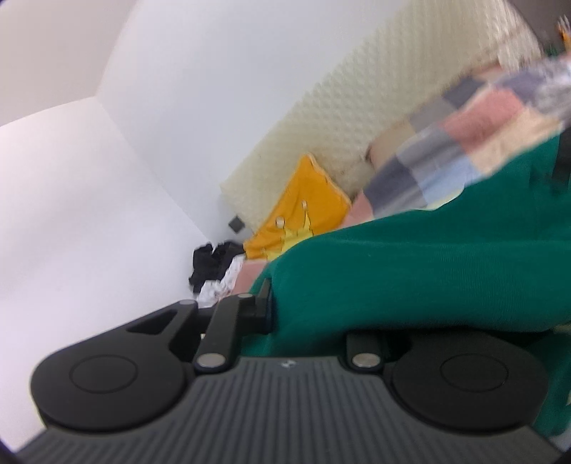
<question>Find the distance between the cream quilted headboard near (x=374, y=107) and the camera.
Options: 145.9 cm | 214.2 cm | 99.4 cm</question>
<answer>99.4 cm</answer>
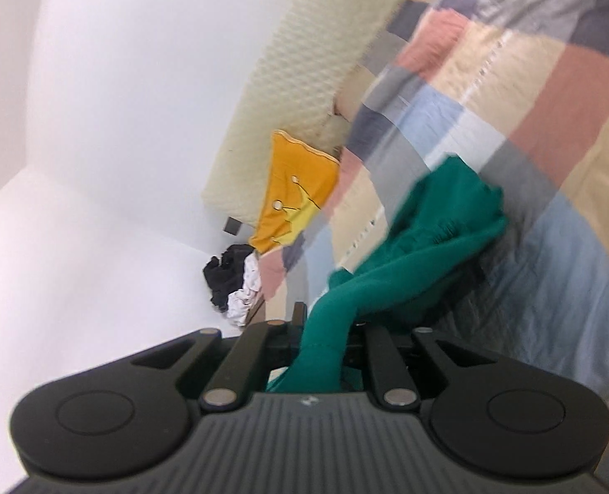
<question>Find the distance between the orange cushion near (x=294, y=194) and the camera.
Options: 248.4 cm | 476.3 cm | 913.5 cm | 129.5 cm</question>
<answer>129.5 cm</answer>
